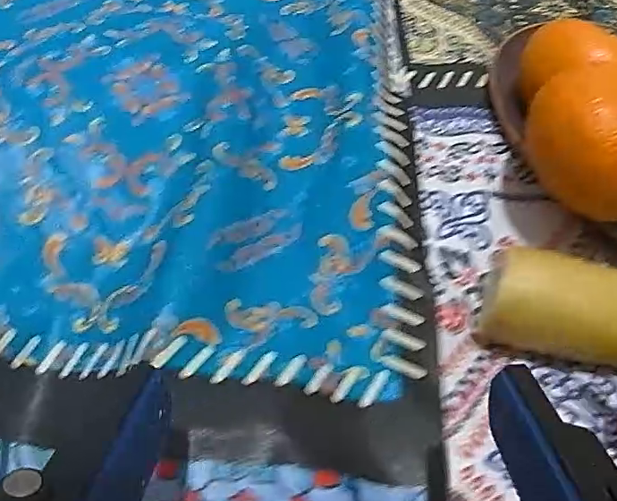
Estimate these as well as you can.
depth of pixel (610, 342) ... 17 centimeters
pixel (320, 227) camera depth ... 21 centimeters
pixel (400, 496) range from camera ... 16 centimeters
